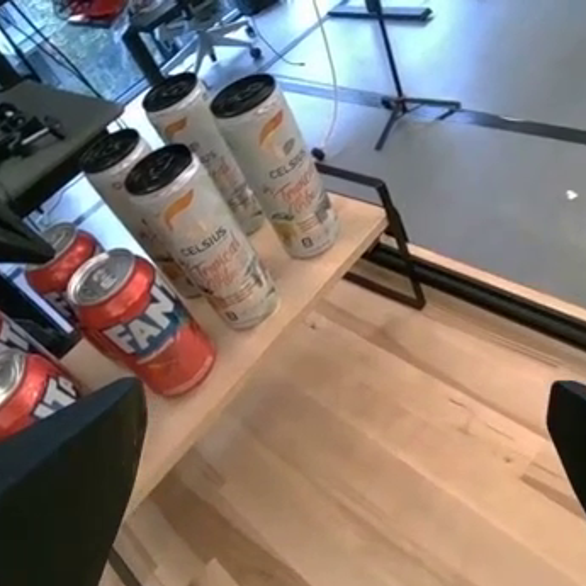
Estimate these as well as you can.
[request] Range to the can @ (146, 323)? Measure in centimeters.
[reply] 39.1 cm, roughly.
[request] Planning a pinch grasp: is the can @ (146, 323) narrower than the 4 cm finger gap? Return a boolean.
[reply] false
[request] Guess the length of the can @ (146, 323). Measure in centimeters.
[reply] close to 12.6 cm
